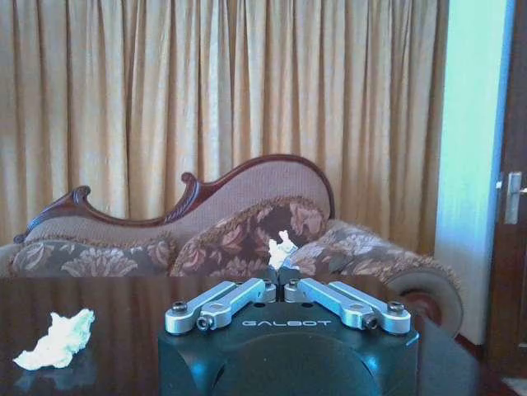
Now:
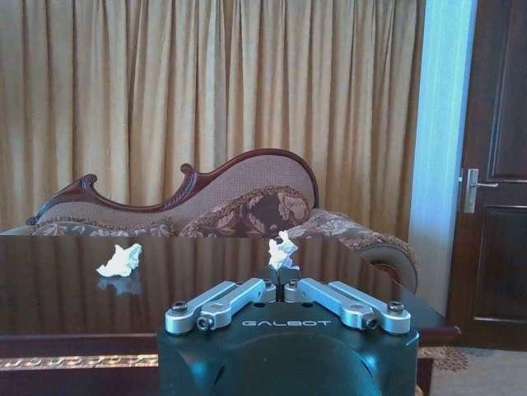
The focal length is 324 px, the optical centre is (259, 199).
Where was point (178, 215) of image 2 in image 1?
[179, 230]
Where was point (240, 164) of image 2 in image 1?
[247, 172]
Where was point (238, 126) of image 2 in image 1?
[244, 130]
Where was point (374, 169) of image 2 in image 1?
[393, 173]
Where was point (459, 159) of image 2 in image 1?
[496, 162]
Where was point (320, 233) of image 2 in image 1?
[340, 251]
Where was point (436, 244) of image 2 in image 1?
[469, 258]
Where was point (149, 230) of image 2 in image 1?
[146, 248]
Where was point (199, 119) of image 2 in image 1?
[202, 123]
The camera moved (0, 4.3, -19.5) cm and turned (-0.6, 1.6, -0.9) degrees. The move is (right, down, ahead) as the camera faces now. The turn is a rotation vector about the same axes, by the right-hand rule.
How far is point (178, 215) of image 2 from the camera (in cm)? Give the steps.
In image 1: (179, 230)
Lens distortion: small
Corrected for the turn = (179, 230) rotated by (0.6, -1.6, 0.9) degrees = (169, 225)
Parallax in y = 225 − 215 = 10 px
Pixels from centre = 225 − 199 = 26 px
Depth = (focal length × move down − pixels from centre × move ahead) / parallax = (324 × 4.3 − 26 × (-19.5)) / 10 = (1393.2 − (-507)) / 10 = 1900.2 / 10 = 190.0 cm
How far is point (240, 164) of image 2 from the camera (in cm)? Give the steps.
In image 1: (247, 172)
Lens distortion: small
Corrected for the turn = (247, 172) rotated by (0.6, -1.6, 0.9) degrees = (238, 168)
Parallax in y = 168 − 164 = 4 px, too small to triangulate
Estimated depth ≈ 195.3 cm
